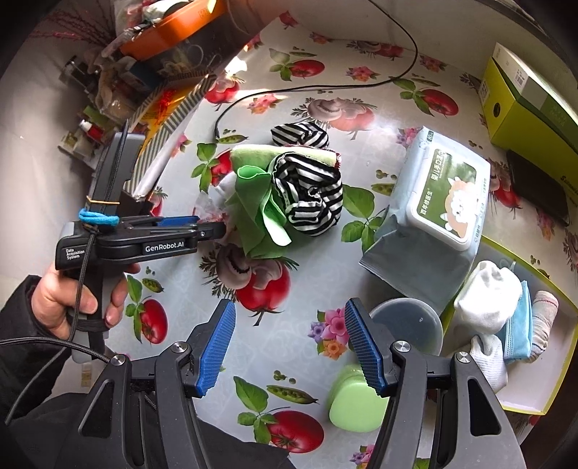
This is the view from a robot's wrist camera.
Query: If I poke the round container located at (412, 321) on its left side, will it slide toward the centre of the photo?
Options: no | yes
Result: no
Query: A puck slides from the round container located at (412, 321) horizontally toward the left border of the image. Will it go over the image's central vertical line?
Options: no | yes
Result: yes
